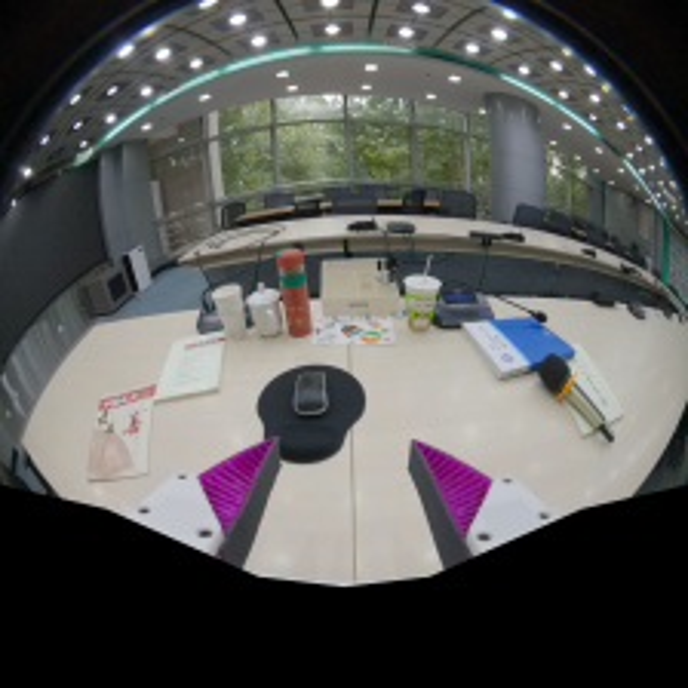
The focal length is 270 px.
**How far is the spot at x=142, y=247 from me, looking through this camera?
A) 3.5 feet
B) 1.9 feet
C) 6.5 feet
D) 11.9 feet**
D)

**From where this photo was taken, how far away is the spot at x=305, y=342?
A) 2.2 feet
B) 3.7 feet**
A)

**In the actual world, the spot at x=170, y=376 is how far from the spot at x=305, y=342?
A) 2.0 feet
B) 0.4 feet
C) 1.2 feet
D) 0.7 feet**
C)

**Checking: how far is the spot at x=342, y=185 from the spot at x=502, y=167?
A) 2.6 feet
B) 5.1 feet
C) 9.9 feet
D) 1.3 feet**
C)

**Compute the depth of the spot at x=502, y=167 in camera coordinates.
A) 9.4 feet
B) 3.2 feet
C) 5.5 feet**
A)

**Guess how far the spot at x=222, y=256 is from the lens.
A) 3.7 feet
B) 5.7 feet
C) 2.4 feet
D) 1.6 feet**
B)

**What's the z-distance of the spot at x=170, y=376 from the camera?
A) 1.0 feet
B) 1.9 feet
C) 3.6 feet**
B)

